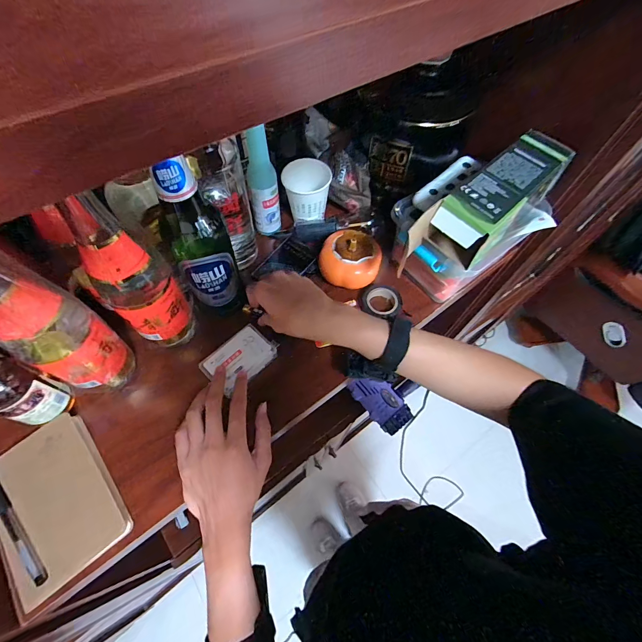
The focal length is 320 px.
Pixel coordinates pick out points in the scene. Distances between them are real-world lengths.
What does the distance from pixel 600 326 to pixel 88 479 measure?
5.843 feet

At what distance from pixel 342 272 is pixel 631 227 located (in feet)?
4.221

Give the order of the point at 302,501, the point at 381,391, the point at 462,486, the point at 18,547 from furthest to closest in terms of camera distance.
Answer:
the point at 302,501 → the point at 462,486 → the point at 381,391 → the point at 18,547

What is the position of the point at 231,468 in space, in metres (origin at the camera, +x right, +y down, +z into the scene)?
(-0.092, 0.152, 0.332)

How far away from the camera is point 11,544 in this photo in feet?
1.029

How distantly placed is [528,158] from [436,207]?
0.136 meters

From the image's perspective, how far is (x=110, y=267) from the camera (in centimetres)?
28.7

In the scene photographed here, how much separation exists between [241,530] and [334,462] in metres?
1.389

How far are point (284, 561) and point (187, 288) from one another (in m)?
1.445

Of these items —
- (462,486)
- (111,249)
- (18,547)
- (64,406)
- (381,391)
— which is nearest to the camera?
(111,249)

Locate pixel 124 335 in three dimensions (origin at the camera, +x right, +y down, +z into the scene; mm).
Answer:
(-256, 19, 418)

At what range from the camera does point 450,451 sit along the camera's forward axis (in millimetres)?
1214

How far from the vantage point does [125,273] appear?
0.301m

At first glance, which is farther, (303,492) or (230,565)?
(303,492)

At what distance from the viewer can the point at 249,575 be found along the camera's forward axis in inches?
12.81

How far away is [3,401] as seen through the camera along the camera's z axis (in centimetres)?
32.1

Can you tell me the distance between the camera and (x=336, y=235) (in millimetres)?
478

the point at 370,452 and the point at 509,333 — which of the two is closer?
the point at 370,452

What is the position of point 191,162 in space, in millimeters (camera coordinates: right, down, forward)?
(-167, -205, 416)

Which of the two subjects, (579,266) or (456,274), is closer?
(456,274)

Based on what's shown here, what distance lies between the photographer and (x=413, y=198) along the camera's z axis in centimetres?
43.6

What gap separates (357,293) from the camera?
489 millimetres

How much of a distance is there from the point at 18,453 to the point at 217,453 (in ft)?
0.759
